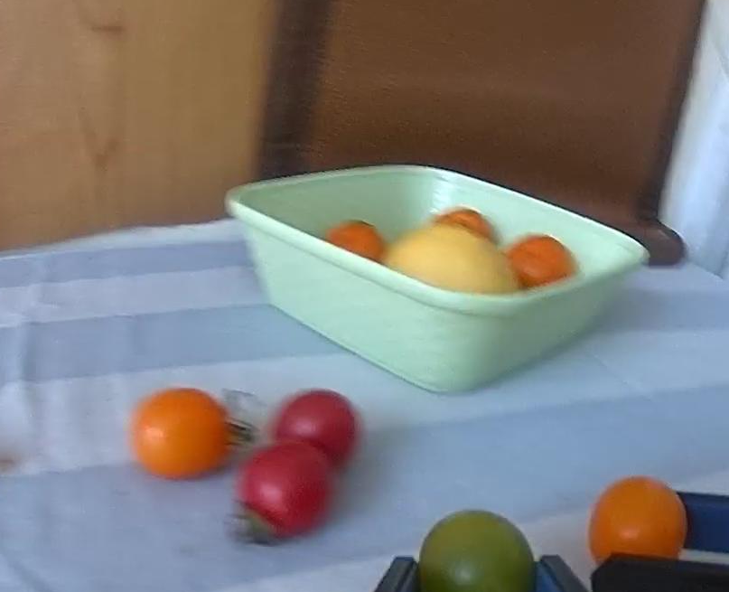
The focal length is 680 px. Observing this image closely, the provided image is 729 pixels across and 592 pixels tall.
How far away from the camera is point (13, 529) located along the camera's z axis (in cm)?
18.3

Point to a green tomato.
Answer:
(475, 568)

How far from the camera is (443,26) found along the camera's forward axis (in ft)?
1.45

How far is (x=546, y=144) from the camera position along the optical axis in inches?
20.49

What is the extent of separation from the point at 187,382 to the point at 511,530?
169 millimetres

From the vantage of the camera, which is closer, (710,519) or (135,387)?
(710,519)

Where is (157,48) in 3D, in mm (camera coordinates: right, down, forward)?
(-135, -159, 396)

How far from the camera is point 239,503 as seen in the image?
190 mm

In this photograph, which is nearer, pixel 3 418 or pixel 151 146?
pixel 3 418

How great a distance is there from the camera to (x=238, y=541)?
0.19 metres

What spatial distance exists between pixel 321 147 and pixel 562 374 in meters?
0.24

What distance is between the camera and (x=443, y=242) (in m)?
0.29

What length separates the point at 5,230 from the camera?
15.94 inches

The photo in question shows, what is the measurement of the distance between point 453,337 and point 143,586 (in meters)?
0.15

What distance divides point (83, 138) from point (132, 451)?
0.26m

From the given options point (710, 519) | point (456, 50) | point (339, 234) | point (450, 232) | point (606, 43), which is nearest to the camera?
point (710, 519)

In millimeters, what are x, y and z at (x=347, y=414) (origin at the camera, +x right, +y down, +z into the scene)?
(-6, 38, 218)

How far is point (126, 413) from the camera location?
247 mm
